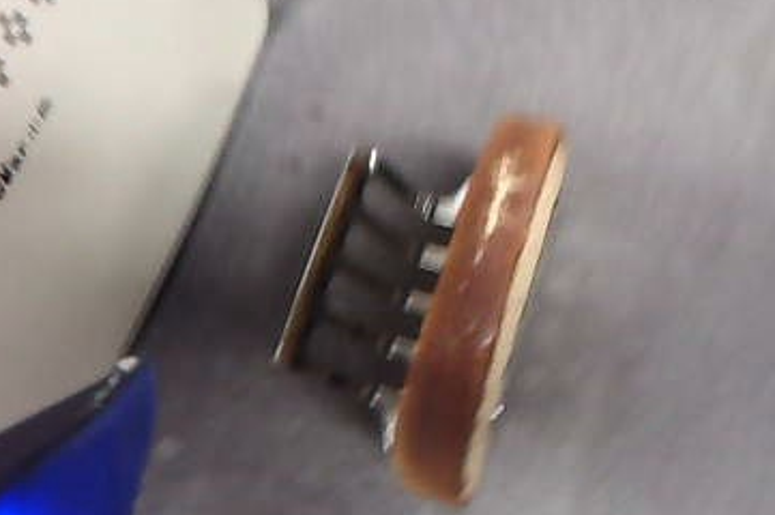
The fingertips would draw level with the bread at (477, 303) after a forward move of 9.6 cm.
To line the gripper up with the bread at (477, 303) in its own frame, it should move 0.3 cm left and 3.6 cm down.
